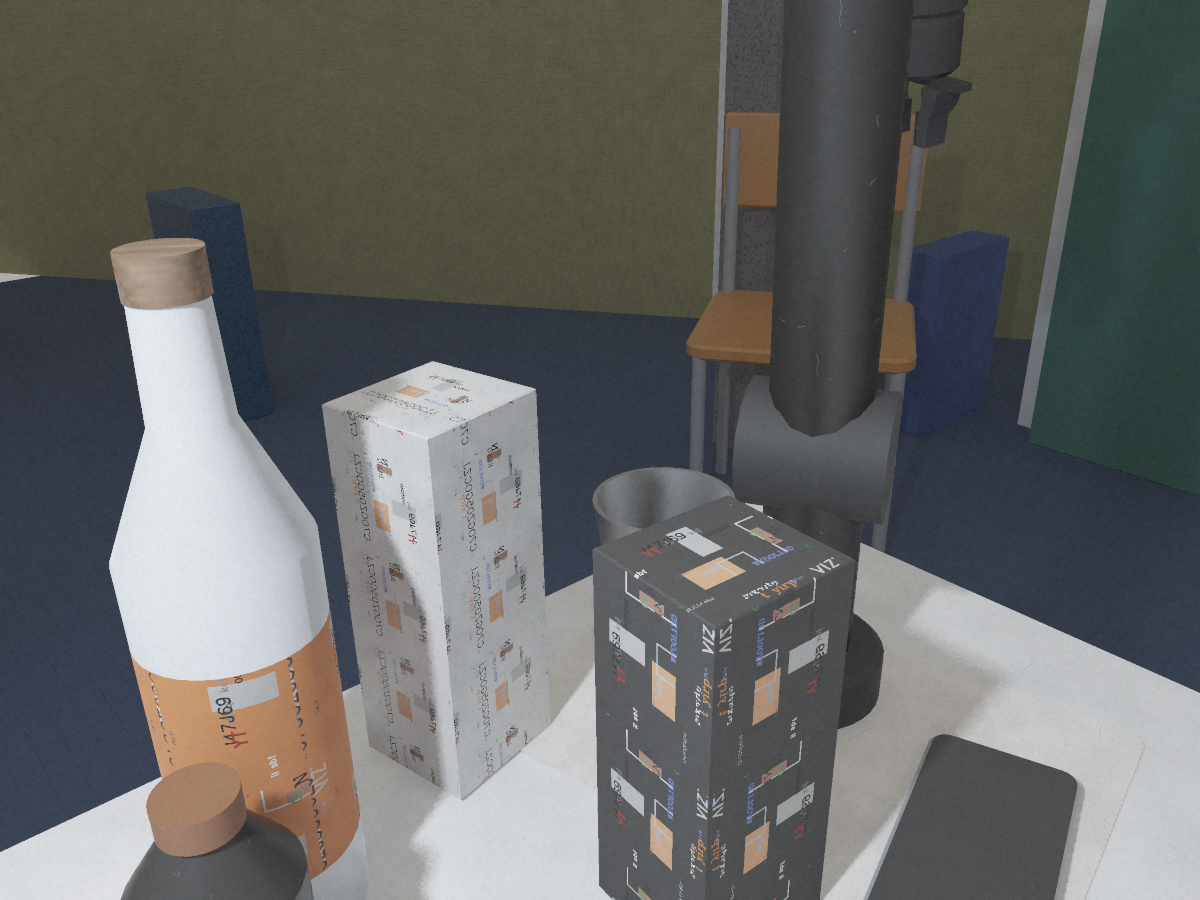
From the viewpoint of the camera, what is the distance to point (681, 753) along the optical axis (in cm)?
38.0

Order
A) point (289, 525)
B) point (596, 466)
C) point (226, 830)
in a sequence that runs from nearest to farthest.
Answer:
point (226, 830) → point (289, 525) → point (596, 466)

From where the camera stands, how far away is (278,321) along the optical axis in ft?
12.163

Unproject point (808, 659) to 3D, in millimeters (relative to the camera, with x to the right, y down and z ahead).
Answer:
(79, 80, 384)

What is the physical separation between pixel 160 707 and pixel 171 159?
4.082 m

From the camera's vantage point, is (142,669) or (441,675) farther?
(441,675)

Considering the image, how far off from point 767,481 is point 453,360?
2.849 m

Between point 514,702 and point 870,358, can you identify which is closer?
point 870,358

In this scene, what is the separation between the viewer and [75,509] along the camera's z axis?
7.799 ft

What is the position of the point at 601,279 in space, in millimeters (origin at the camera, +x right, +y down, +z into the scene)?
(5, -625, 3707)

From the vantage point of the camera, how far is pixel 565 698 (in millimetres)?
591

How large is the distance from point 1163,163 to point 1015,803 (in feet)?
7.048

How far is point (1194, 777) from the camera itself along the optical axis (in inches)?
20.77

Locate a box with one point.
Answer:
[717,705]

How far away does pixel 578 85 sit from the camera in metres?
3.445

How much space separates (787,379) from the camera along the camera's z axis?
49.7 cm

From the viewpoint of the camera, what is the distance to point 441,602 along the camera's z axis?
0.468 m

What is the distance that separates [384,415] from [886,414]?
0.242 m
